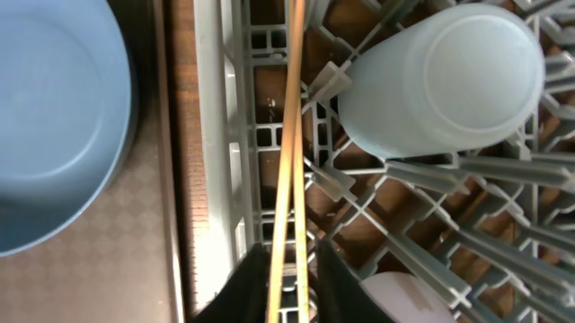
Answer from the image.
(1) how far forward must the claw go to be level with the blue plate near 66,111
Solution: approximately 13.2 cm
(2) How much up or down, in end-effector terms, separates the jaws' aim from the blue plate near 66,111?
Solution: 1.6 cm up
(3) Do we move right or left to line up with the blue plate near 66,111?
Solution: left
